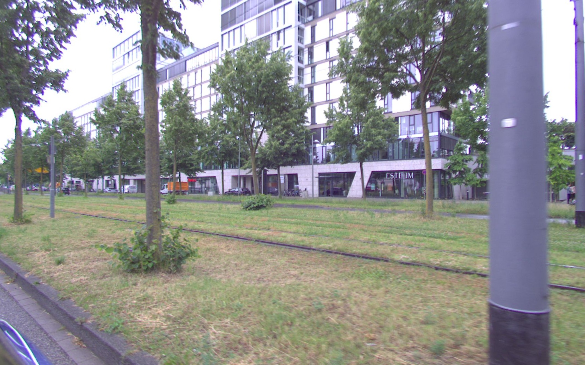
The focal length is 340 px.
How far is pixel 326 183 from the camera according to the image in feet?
158

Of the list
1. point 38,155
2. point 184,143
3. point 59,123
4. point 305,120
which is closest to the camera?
point 305,120

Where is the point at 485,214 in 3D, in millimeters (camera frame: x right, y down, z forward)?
(10819, 1742, 19111)

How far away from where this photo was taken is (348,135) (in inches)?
1078

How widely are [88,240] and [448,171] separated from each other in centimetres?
3548

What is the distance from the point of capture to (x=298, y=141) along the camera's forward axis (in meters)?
35.0

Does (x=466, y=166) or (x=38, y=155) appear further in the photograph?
(x=38, y=155)

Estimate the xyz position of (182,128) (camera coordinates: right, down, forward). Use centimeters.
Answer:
(-812, -390, 2551)

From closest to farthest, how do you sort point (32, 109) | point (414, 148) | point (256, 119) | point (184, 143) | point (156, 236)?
point (156, 236) < point (32, 109) < point (256, 119) < point (184, 143) < point (414, 148)

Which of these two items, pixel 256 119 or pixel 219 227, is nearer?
pixel 219 227

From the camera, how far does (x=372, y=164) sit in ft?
141

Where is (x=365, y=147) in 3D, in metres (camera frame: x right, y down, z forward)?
(6.48, -2.97, 30.18)

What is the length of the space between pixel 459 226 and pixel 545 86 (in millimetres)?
11567

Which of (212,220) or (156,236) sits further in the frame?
(212,220)

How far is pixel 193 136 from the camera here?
26250 millimetres

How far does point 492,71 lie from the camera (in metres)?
2.18

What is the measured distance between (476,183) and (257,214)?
26741 millimetres

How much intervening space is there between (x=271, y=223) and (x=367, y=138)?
582 inches

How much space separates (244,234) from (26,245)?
17.3 ft

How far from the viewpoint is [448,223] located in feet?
42.0

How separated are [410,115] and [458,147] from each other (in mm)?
6618

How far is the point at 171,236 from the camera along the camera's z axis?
10.2 m

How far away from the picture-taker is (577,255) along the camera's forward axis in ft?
22.8
